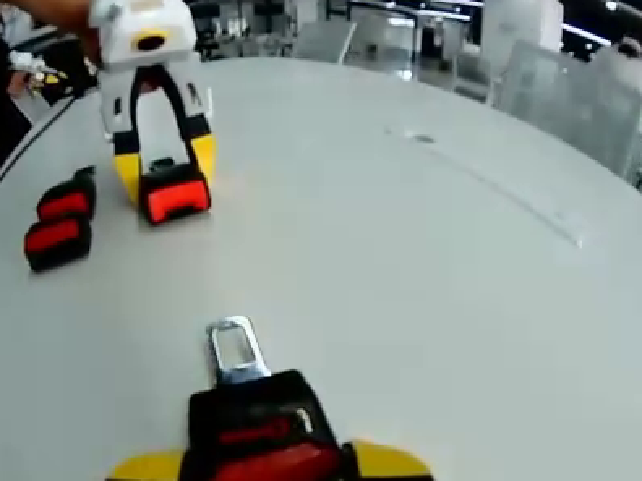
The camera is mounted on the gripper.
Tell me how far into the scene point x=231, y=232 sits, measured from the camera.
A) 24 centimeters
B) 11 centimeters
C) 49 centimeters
A)
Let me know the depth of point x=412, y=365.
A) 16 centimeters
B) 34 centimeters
A)
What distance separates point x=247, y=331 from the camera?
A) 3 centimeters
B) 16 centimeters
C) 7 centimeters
B)
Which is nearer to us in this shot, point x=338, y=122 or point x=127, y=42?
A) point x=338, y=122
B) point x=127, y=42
B)
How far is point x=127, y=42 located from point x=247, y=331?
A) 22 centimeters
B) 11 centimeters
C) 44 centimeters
A)
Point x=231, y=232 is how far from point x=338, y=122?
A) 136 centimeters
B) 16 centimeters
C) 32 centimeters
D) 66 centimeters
C)
